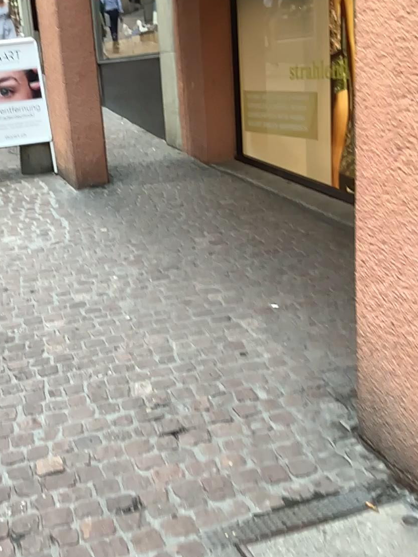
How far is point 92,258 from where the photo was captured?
4740 millimetres

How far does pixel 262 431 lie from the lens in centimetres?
291

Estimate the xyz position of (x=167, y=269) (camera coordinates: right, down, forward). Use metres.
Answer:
(-0.23, -0.05, 4.50)

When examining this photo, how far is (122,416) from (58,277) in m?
1.62

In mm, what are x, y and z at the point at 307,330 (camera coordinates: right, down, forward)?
(445, 236, 3679)

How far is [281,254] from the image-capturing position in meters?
4.64

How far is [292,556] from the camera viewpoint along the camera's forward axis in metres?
2.28

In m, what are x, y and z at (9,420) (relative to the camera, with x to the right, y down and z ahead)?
(-0.78, 0.55, 3.06)

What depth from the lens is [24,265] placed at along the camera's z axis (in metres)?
4.68

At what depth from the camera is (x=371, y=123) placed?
2450mm

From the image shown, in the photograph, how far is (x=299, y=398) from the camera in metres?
3.12

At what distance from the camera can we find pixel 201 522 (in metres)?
2.44

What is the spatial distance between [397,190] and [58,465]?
4.77 feet

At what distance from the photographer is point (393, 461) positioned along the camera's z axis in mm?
2670
